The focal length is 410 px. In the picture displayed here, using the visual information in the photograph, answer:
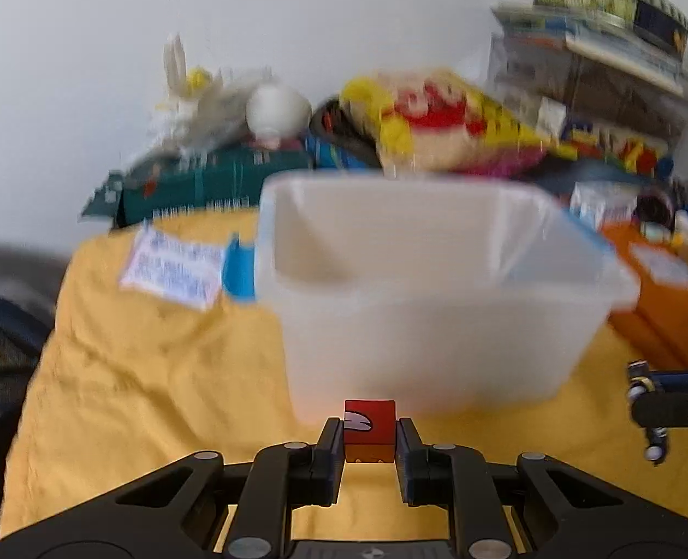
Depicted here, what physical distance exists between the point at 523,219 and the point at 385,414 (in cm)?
31.6

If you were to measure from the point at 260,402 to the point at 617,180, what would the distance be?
60.3cm

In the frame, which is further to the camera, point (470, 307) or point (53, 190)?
point (53, 190)

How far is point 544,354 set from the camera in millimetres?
281

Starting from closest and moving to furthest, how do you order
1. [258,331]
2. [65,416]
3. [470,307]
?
[470,307] < [65,416] < [258,331]

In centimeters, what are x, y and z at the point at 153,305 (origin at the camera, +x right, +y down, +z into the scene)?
(-19.1, 2.1, 37.7)

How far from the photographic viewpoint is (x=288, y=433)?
0.288 metres

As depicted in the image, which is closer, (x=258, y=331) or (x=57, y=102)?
(x=258, y=331)

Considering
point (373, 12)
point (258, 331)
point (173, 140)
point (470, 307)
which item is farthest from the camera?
point (373, 12)

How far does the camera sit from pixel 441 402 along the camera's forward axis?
0.986 ft

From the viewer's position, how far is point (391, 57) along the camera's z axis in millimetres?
642

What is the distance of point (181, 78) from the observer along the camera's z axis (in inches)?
16.36

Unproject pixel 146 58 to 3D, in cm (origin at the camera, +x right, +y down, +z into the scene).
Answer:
(-32.5, -37.3, 54.1)

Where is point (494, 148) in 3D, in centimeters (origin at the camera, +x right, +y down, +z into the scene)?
(19.7, -18.2, 50.2)

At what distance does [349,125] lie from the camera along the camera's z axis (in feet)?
1.918

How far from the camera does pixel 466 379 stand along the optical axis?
0.285m

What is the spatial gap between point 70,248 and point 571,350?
84.4 centimetres

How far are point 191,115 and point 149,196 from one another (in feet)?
0.387

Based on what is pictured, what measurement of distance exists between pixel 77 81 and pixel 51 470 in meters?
0.611

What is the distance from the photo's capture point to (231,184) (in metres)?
0.514

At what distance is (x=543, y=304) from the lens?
0.747 ft

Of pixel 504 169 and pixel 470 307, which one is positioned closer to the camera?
pixel 470 307

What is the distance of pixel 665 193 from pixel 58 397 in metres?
0.791
